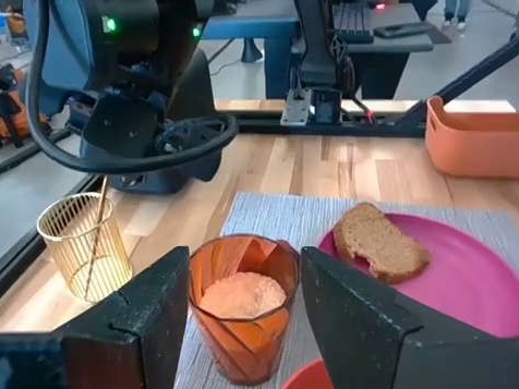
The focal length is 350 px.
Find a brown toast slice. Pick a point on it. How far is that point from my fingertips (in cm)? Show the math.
Where the fingertips would meet: pixel (246, 261), depth ≈ 11.0 cm
Brown toast slice: pixel (369, 239), depth ≈ 40.3 cm
Ahead = object depth - fingertip depth = 40.3 - 11.0 = 29.3 cm
Right of the fingertips ≈ 16.8 cm
Down from the fingertips ≈ 2.6 cm
Distance = √(ahead² + right² + down²) = √(29.3² + 16.8² + 2.6²) = 33.9 cm
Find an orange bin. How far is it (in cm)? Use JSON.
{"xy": [483, 145], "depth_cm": 48.0}
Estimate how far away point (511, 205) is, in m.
0.465
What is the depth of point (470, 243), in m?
0.388
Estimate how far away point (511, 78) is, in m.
2.722
